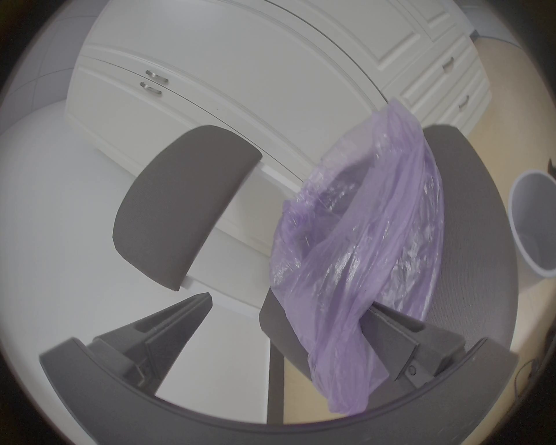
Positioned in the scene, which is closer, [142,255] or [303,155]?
[142,255]

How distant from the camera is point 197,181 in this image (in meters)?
0.285

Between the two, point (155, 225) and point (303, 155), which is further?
point (303, 155)

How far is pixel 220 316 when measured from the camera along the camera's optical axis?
598 millimetres

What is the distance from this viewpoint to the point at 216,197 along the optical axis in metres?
0.297

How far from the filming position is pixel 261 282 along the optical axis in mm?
876

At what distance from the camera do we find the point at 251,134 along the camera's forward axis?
0.422 metres

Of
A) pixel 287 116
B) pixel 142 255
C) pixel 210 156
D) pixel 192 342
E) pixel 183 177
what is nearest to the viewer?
pixel 142 255

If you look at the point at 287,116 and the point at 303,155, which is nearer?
the point at 287,116

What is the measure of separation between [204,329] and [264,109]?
84.4 centimetres

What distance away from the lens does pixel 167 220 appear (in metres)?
0.245

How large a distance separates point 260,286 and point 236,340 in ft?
1.117

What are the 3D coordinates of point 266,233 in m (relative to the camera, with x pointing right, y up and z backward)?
(-0.049, -0.046, -0.664)

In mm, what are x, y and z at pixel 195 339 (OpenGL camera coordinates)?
(-332, -473, -465)

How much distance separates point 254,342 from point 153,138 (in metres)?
0.976

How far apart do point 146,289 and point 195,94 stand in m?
0.730

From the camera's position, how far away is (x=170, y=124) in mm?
384

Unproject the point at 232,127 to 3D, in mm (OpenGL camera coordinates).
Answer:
(-140, 296, -408)

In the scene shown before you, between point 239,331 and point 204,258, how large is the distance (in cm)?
40.6

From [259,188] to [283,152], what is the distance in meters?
0.152

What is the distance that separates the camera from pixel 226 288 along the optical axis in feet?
2.289

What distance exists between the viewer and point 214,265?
0.749 meters

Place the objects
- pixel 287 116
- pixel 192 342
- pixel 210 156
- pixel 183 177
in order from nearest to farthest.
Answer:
pixel 183 177 < pixel 210 156 < pixel 287 116 < pixel 192 342
